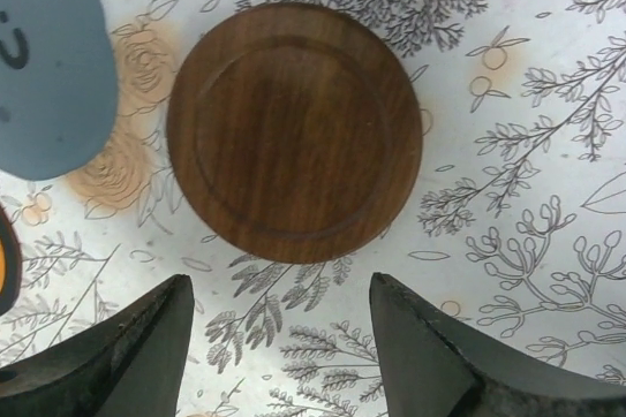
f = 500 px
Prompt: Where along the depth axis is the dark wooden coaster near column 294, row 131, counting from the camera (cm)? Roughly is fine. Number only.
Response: 17

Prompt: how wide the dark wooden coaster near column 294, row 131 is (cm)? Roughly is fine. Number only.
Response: 9

